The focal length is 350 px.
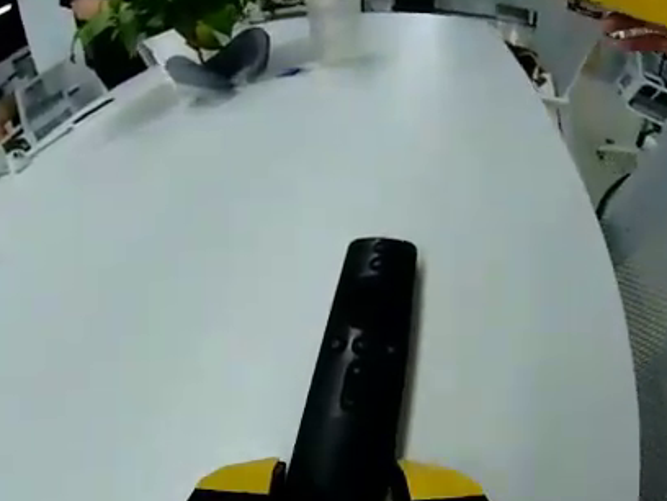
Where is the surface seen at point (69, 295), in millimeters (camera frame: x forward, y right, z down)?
(208, -204, 28)

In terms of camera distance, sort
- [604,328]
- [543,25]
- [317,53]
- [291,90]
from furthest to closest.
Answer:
[543,25] > [317,53] > [291,90] > [604,328]

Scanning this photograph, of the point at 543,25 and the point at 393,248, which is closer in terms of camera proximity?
the point at 393,248

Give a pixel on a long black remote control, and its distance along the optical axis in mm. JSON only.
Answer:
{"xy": [367, 343], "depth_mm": 125}

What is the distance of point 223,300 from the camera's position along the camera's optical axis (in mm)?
186

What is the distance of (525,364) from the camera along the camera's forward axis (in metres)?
0.136

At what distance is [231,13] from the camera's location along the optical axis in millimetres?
439

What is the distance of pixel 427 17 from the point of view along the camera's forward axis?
1.006 metres

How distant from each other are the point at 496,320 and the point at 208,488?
14.5 cm

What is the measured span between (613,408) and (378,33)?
0.879 m

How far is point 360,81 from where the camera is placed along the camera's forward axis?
0.431 meters

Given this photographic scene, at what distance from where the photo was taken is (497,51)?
578 millimetres

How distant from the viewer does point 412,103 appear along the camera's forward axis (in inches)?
14.00

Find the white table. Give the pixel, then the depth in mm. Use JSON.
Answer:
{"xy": [129, 277], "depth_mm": 211}

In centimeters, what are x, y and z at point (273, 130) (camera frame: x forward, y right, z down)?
(33.9, -6.1, -12.5)

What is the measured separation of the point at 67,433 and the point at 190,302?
0.112 m

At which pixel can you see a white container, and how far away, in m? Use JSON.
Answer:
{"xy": [334, 23], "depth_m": 0.437}

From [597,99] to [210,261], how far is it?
3460 mm

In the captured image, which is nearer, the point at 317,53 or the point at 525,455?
the point at 525,455

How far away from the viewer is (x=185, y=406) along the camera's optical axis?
142mm
